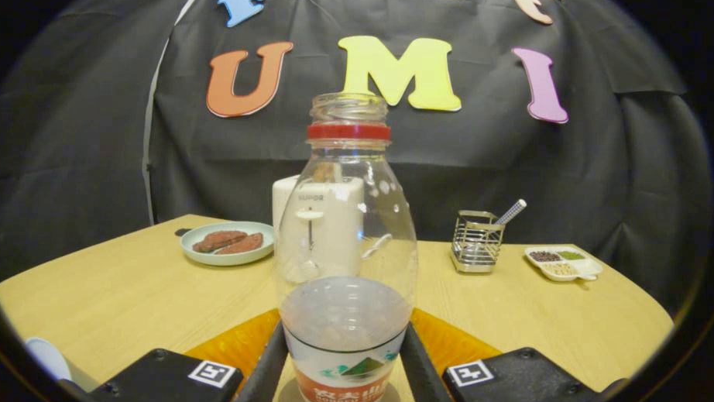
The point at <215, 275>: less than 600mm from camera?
yes
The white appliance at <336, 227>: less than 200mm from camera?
yes
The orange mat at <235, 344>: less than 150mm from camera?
yes
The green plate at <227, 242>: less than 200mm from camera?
no
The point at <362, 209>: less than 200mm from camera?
yes
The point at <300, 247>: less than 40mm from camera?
no
